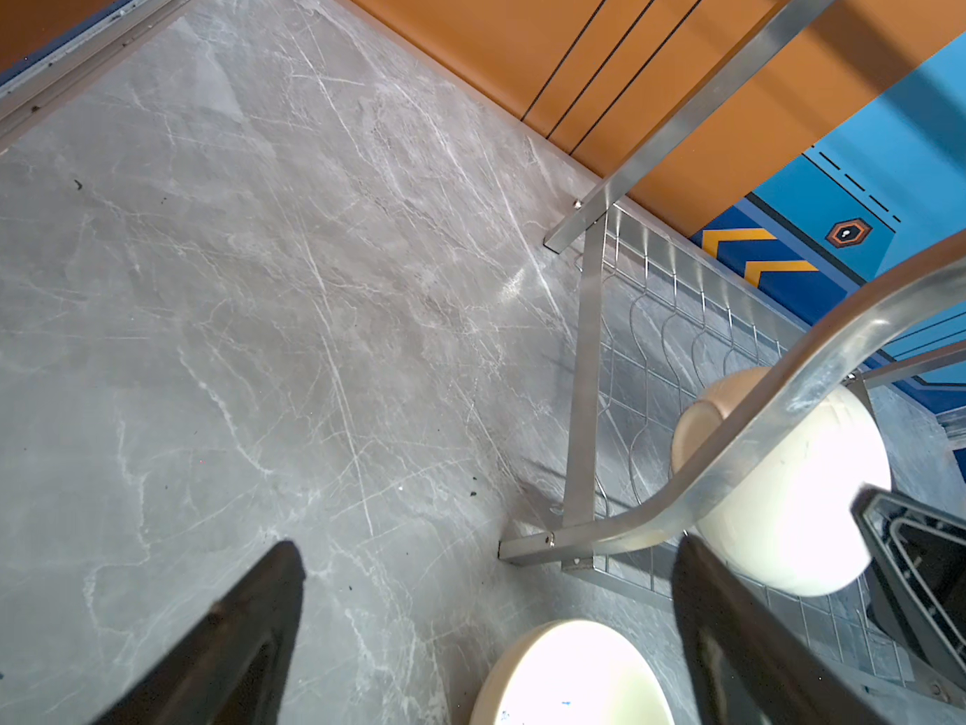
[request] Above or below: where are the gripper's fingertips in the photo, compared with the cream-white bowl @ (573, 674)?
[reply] above
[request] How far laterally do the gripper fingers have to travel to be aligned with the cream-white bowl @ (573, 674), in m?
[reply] 0.045 m to the right
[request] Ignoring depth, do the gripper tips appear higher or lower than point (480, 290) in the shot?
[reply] lower
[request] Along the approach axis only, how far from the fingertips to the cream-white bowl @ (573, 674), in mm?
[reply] 81 mm
